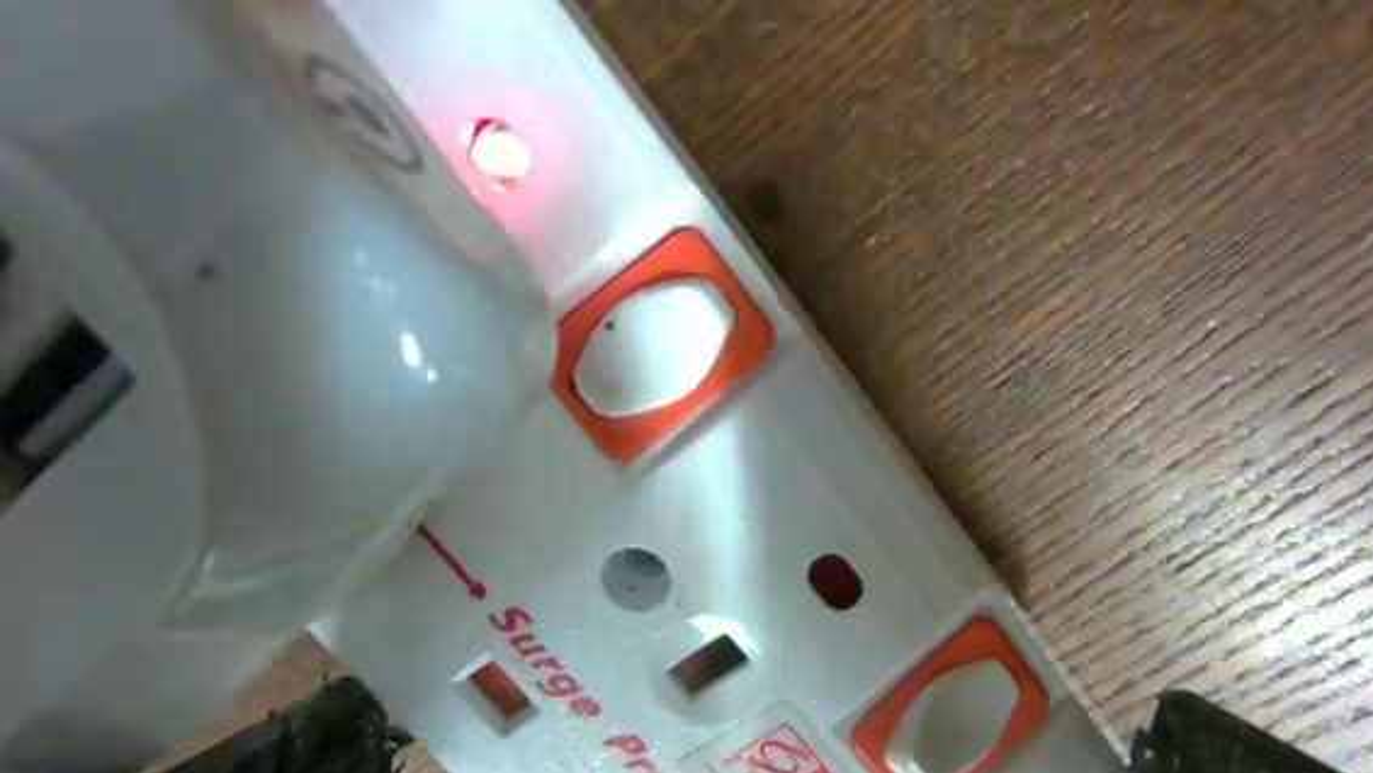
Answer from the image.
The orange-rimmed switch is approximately 2 centimetres in width.
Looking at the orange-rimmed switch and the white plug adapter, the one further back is the orange-rimmed switch.
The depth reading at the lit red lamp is 7 centimetres.
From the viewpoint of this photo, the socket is 9 centimetres away.
